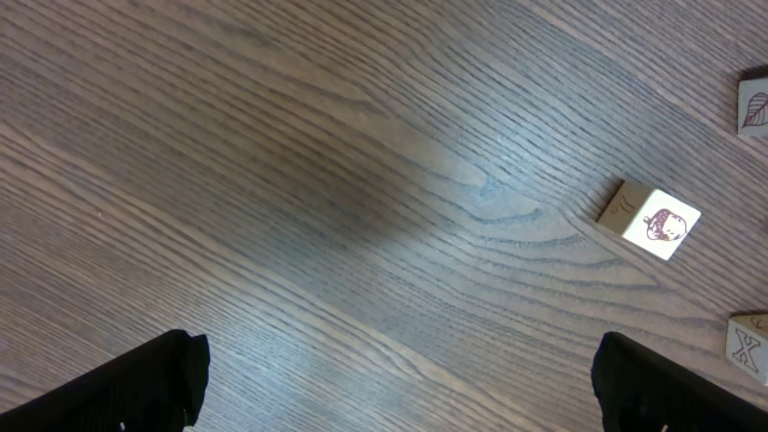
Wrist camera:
Would the gripper have to move left or right to meet the cube seen at <646, 216>? Answer: right
How far ahead along the tool axis is the cube seen at <646, 216> from the TCP? Answer: about 115 mm
What's the along-axis gap between the gripper tips and the face drawing? Answer: about 112 mm
how much to nudge the hand left or right for the face drawing Answer: right: 151 mm
